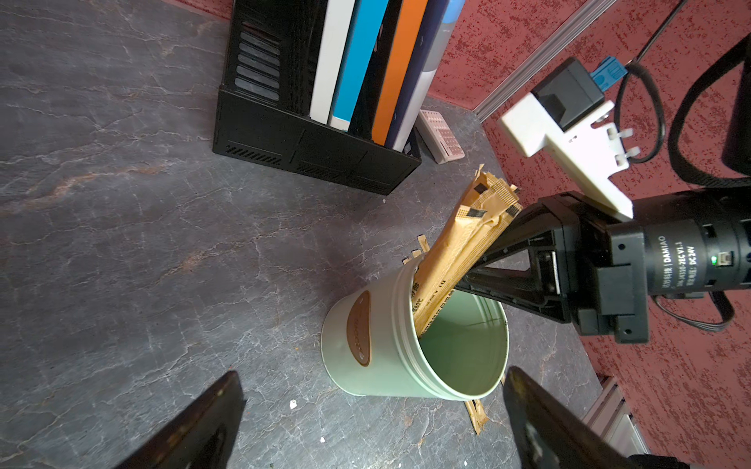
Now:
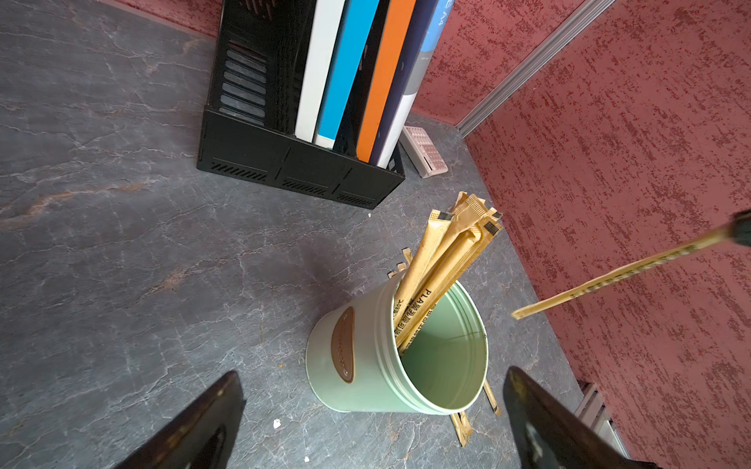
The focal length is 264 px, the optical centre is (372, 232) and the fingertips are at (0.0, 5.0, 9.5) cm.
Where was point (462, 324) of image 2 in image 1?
[481, 311]
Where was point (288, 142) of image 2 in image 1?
[303, 124]
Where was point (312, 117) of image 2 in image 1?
[327, 99]
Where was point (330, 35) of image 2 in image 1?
[346, 10]
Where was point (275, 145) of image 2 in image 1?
[289, 127]
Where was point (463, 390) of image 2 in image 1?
[481, 377]
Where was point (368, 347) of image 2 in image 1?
[385, 331]
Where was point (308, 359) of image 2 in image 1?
[324, 343]
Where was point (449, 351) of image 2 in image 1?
[467, 337]
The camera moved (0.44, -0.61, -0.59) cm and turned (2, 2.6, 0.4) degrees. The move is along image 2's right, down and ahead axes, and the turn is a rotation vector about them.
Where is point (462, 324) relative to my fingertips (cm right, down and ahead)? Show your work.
In image 1: (481, 311)
Lens distortion: small
Corrected for the turn = (481, 311) rotated by (-2, -2.6, -0.4) degrees = (469, 319)
Disparity in x = 469 - 462 = 7 px, too small to triangulate
Estimated depth ≈ 25.2 cm
Right of the camera ≈ 8.6 cm
Down from the camera ≈ 8.3 cm
Offset = (right, down, depth) - fingertips = (8.6, 8.3, 25.2) - (0.0, 5.0, 9.5) = (8.6, 3.3, 15.7) cm
Between the fingers? no
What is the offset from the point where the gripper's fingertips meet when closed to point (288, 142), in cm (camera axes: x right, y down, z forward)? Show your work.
In image 1: (303, 124)
Lens distortion: small
Corrected for the turn = (303, 124) rotated by (-2, -2.6, -0.4) degrees = (290, 134)
Disparity in y = 134 - 142 = -8 px, too small to triangulate
Estimated depth ≈ 29.5 cm
Right of the camera ≈ -9.4 cm
Down from the camera ≈ -9.4 cm
Offset = (right, down, depth) - fingertips = (-9.4, -9.4, 29.5) - (0.0, 5.0, 9.5) = (-9.4, -14.4, 20.0) cm
Between the fingers? no
